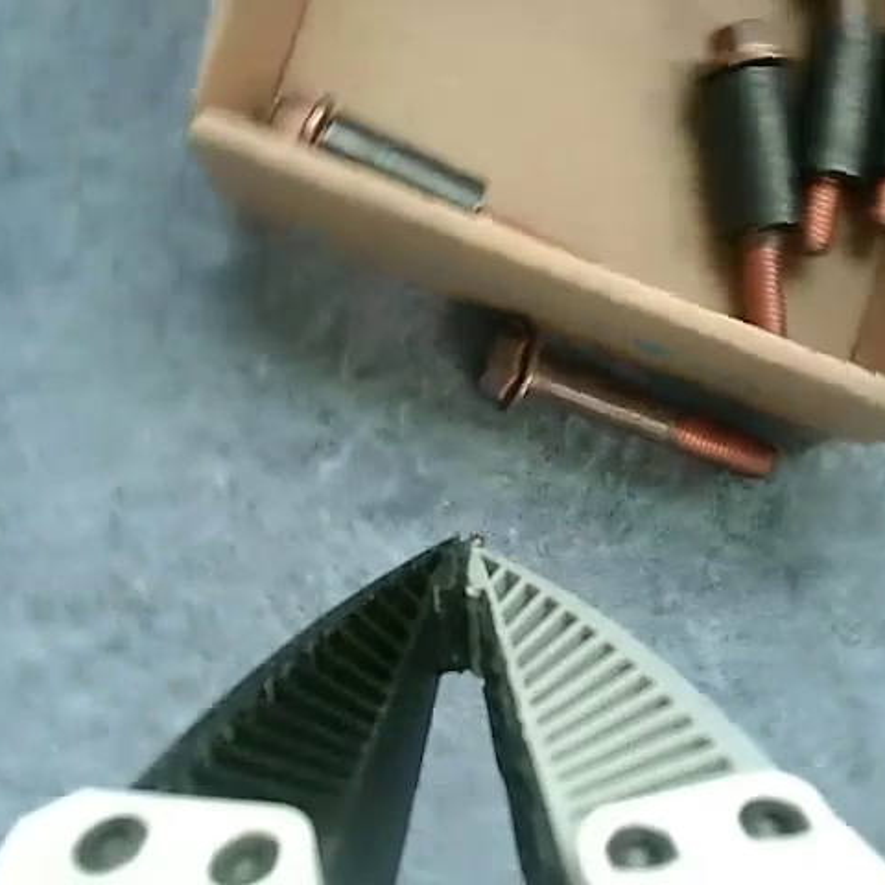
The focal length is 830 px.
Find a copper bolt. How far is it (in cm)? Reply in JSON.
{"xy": [515, 373], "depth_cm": 18.6}
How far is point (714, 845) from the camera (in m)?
0.072
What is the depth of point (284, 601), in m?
0.181
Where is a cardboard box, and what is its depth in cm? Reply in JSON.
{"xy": [548, 96], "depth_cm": 19.4}
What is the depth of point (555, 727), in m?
0.091
